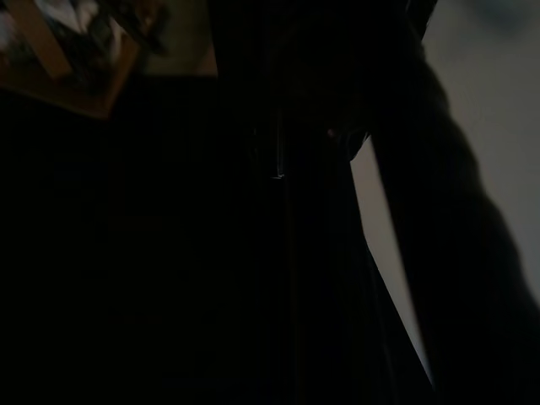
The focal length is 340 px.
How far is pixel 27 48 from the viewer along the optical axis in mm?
547

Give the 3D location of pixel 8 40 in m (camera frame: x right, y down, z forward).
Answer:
(-0.422, -0.270, 0.532)

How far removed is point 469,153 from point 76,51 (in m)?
0.693

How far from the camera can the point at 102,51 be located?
604mm

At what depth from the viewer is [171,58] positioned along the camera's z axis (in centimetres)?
74.5

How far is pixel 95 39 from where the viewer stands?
0.593 metres

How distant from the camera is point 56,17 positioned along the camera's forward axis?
0.539m

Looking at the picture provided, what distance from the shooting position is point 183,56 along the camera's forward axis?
0.750m

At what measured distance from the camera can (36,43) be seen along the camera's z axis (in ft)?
1.744

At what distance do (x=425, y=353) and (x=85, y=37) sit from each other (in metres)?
0.708

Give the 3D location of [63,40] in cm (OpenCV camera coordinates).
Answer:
(-35.0, -28.5, 55.9)

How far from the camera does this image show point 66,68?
0.577 meters

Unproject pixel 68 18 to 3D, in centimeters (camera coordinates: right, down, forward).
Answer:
(-33.6, -31.6, 54.9)

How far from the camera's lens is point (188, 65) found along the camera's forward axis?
0.769m
